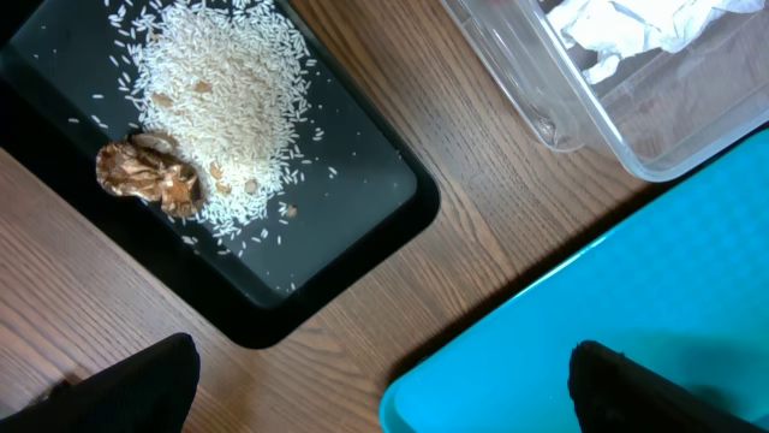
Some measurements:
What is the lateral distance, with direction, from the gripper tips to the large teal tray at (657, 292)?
9.2 in to the right
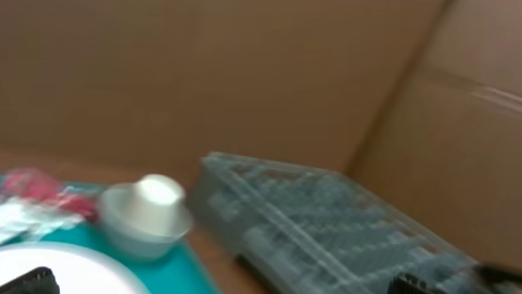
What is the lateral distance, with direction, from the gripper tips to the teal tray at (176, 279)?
2.3 in to the left
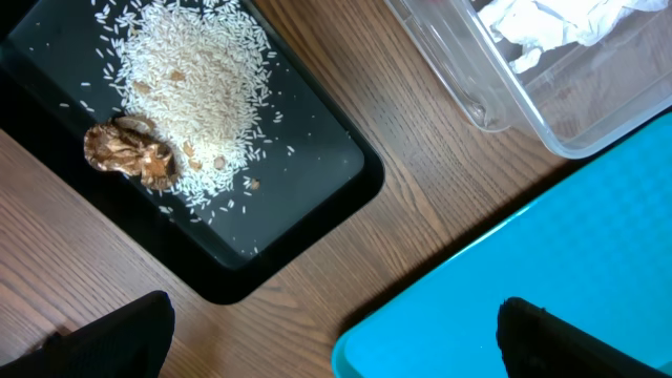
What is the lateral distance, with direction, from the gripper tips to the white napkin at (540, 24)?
5.4 in to the right
